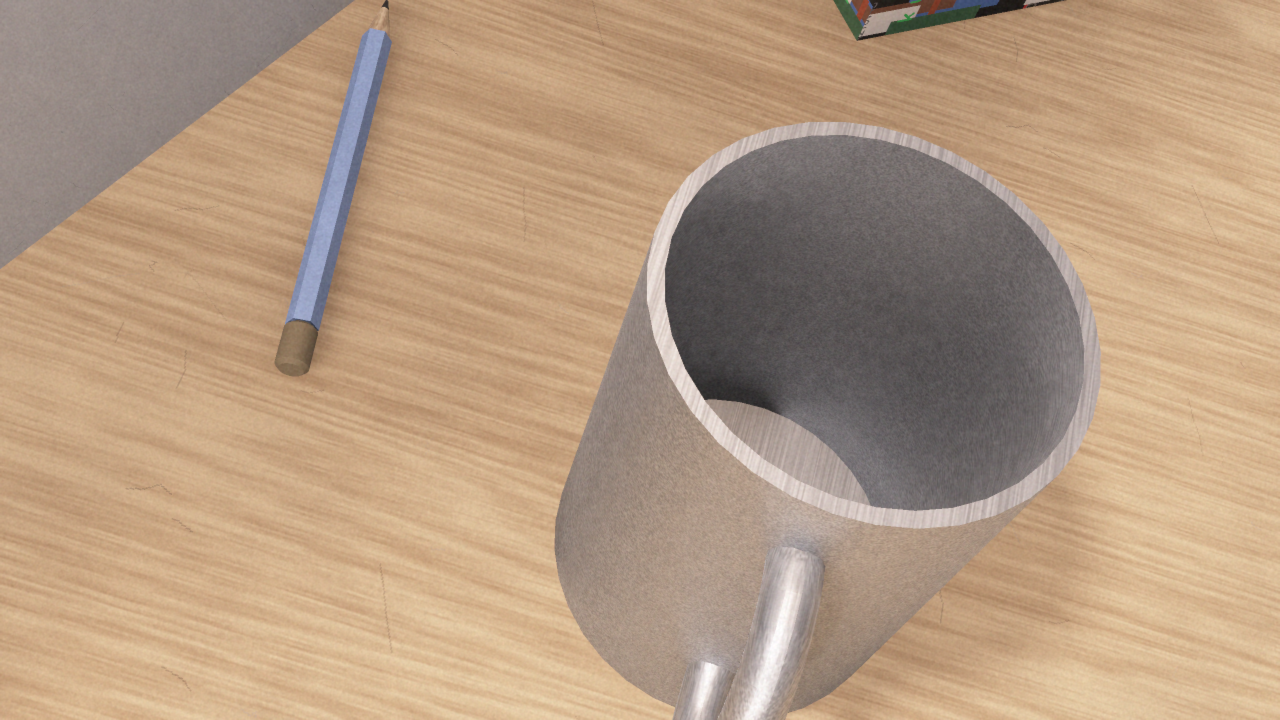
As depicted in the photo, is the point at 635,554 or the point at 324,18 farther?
the point at 324,18

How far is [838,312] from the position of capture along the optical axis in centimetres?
31.0

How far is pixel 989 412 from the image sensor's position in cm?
28.5

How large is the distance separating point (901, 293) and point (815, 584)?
3.30 inches

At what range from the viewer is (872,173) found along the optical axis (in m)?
0.272

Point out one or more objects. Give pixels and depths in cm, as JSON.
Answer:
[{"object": "pencil", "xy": [334, 200], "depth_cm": 35.2}]

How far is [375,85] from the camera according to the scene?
374 mm

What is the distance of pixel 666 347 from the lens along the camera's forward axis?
0.763ft

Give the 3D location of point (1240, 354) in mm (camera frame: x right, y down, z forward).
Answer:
(162, -1, 393)

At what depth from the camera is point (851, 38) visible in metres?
0.423

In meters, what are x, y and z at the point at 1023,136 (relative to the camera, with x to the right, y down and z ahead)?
(0.110, -0.064, 0.417)

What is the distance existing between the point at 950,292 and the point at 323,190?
157 millimetres

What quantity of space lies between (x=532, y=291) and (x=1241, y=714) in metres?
0.195

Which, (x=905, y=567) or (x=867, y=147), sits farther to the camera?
(x=867, y=147)

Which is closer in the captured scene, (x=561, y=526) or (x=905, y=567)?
(x=905, y=567)

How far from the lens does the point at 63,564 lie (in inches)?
11.94

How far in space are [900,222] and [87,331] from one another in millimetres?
184

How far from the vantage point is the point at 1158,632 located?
0.346 meters
